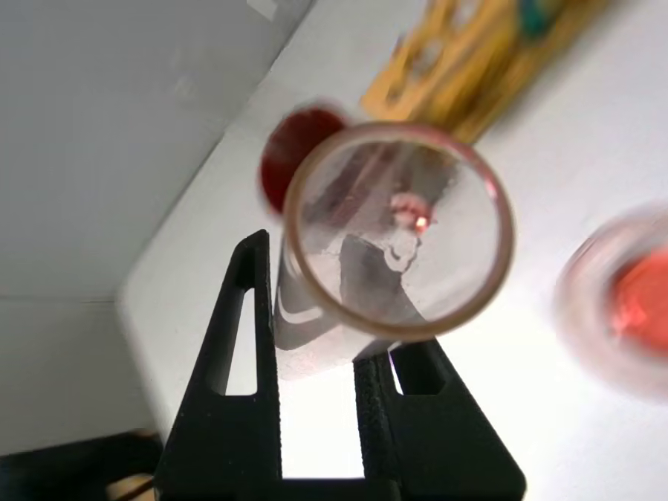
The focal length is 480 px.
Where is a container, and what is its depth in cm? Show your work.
Position in the image: (664, 297)
Edge pixels: (650, 208), (650, 395)
Apparent span = 395 - 208 = 187 px
Real span: about 10.2 cm
Distance = focal length * real span / apparent span = 480 * 10.2 / 187 = 26.2 cm
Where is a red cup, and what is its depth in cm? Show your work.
Position in the image: (289, 152)
Edge pixels: (262, 191), (326, 105)
Apparent span = sqrt((326 - 262)^2 + (191 - 105)^2) = 107 px
Real span: about 7.4 cm
Distance = focal length * real span / apparent span = 480 * 7.4 / 107 = 33.2 cm
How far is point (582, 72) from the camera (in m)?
0.292
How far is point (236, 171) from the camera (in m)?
0.494
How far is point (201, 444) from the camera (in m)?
0.073
